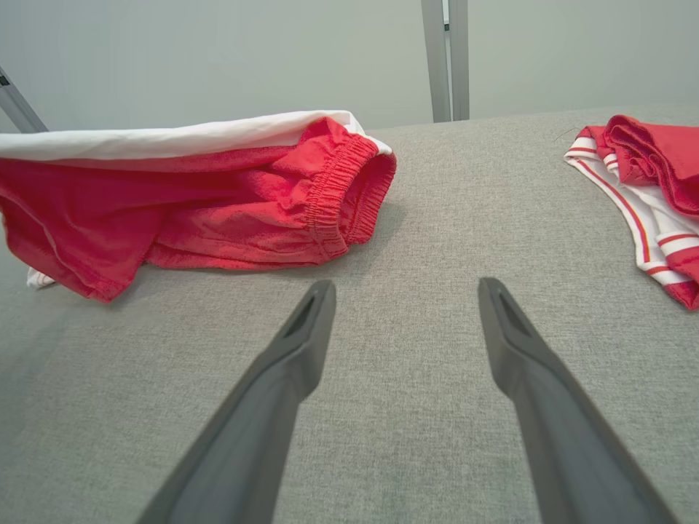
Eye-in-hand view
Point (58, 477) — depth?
0.224 m
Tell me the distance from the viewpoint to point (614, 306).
0.190 m
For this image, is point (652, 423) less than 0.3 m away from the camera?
yes
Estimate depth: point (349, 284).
0.252 m
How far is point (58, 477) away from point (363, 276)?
0.220 m
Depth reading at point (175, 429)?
0.219 m
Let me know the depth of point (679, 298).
0.177 m
